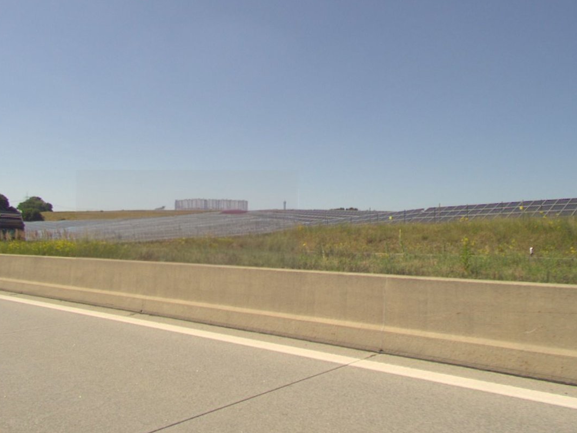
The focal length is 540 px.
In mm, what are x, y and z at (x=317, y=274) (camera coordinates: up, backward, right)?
(-762, -7236, 396)

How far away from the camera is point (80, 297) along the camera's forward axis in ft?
36.0

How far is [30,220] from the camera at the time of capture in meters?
28.3

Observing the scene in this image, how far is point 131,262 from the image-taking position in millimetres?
10203

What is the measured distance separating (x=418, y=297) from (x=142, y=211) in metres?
28.4

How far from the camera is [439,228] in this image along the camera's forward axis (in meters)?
33.7

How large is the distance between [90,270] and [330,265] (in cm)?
538

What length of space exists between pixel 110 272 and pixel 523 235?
24.9 metres

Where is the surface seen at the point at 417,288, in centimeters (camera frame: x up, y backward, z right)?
(-81, -628, 150)

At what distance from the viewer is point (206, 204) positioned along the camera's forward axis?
29.1 metres

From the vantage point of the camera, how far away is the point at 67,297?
11.3 meters

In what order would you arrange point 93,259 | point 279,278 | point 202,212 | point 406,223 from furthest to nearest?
point 406,223 → point 202,212 → point 93,259 → point 279,278

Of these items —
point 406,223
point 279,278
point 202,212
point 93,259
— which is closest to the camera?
point 279,278

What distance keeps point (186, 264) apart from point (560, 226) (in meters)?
25.2

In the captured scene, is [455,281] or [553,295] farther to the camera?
[455,281]

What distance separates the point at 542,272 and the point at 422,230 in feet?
90.7

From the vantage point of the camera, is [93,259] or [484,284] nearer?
[484,284]

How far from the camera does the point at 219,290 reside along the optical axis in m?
8.39

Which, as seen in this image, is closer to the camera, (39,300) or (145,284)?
(145,284)

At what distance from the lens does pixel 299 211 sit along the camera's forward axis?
2526 cm

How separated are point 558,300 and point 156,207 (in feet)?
93.2

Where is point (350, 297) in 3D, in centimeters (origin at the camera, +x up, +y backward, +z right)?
(-98, -679, 78)

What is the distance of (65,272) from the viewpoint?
11662mm
